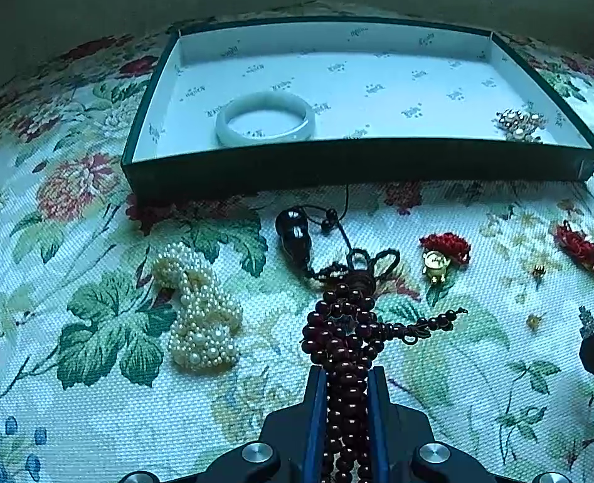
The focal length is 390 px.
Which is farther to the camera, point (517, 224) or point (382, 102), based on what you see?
point (382, 102)

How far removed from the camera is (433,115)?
0.926 ft

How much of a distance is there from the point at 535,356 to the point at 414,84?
0.249 metres

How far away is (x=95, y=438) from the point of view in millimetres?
142

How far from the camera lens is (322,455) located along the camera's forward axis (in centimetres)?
8.0

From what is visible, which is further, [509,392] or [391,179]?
[391,179]

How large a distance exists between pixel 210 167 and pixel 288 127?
0.274ft

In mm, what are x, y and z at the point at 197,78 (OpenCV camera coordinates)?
(-92, -148, 321)

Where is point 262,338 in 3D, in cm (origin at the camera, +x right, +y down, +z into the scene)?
(-1.6, 4.4, 17.3)

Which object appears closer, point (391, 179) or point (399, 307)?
point (399, 307)

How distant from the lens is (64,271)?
0.199 meters

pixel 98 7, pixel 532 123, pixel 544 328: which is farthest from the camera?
pixel 98 7

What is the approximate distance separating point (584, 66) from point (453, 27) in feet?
1.087

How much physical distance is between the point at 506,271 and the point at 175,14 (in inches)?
22.72

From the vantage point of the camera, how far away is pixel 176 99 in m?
0.300

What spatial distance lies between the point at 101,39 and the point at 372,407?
618 millimetres

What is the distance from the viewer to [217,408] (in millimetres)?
152

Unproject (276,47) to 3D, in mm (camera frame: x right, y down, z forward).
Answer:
(-25, -192, 350)

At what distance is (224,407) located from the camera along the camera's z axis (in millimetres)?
153

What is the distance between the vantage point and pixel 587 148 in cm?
21.3

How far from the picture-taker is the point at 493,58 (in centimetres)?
34.9

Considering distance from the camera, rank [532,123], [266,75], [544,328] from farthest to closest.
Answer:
1. [266,75]
2. [532,123]
3. [544,328]

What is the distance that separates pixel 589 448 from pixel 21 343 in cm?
30.3
